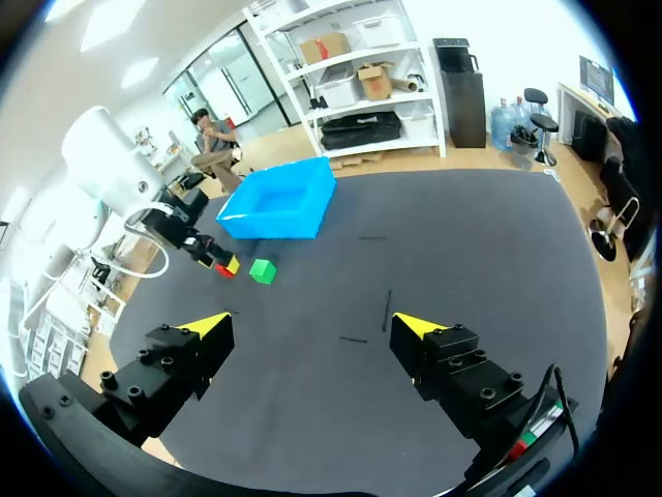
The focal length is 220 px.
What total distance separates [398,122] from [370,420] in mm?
1920

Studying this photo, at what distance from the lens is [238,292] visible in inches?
14.96

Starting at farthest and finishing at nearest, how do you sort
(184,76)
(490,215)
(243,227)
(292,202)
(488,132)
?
1. (184,76)
2. (488,132)
3. (292,202)
4. (243,227)
5. (490,215)

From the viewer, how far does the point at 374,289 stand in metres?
0.286

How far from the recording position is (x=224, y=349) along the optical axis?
0.316 feet

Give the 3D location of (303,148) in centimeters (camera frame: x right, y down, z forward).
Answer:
(-19.0, -112.5, 249.1)

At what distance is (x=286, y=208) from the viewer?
1.602ft

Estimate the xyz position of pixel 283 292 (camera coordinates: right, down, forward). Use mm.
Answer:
(-56, 82, 341)

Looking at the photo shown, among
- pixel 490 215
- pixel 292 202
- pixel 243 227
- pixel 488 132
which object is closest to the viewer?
pixel 490 215

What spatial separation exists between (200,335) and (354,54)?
170.6cm

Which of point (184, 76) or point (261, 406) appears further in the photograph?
point (184, 76)

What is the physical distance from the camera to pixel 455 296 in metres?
0.231

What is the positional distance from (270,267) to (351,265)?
13.4cm

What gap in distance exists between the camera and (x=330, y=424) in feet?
0.609

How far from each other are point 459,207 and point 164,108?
5190 mm

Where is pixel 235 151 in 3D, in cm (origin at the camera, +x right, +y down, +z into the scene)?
(-86.4, -92.4, 201.0)

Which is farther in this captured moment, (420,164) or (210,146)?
(210,146)

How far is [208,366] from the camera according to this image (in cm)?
7.7

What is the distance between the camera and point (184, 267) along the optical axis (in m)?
0.506

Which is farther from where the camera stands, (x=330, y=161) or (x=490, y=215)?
(x=330, y=161)

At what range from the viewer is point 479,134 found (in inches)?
51.07

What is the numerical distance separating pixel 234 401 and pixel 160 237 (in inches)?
10.82

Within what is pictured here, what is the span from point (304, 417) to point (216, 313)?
25.4cm
